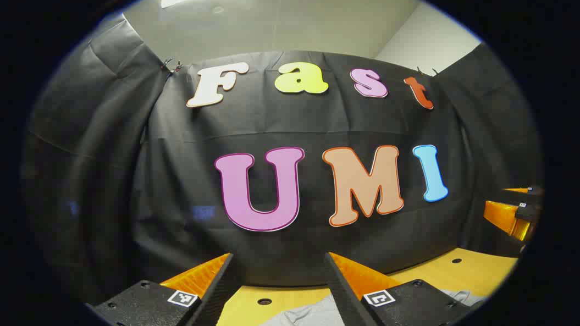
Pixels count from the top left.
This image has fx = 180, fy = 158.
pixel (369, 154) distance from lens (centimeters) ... 64.6
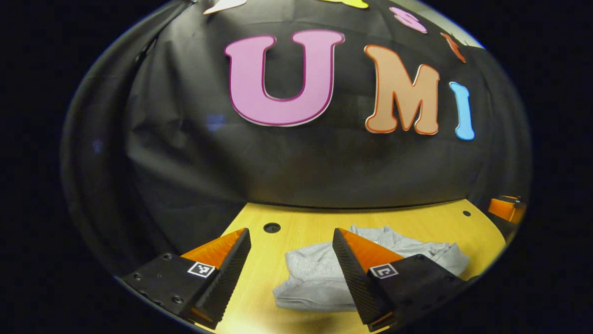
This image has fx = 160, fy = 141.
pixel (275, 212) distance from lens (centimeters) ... 51.0
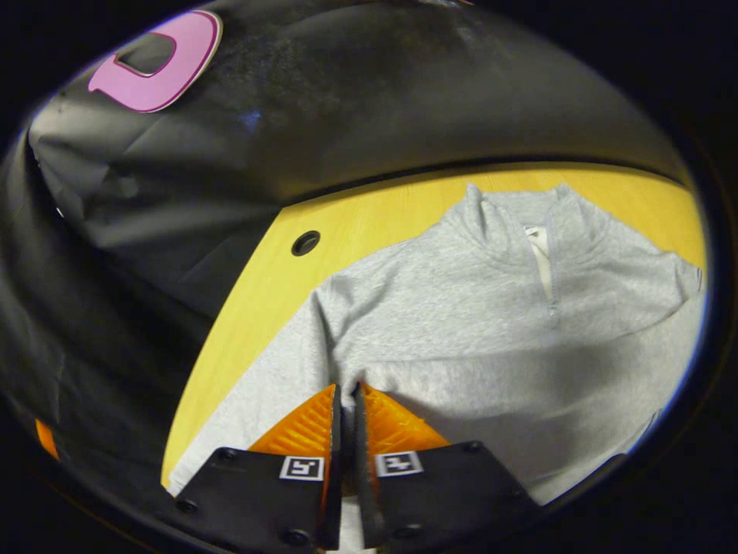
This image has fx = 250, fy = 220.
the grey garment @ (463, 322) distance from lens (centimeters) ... 19.0
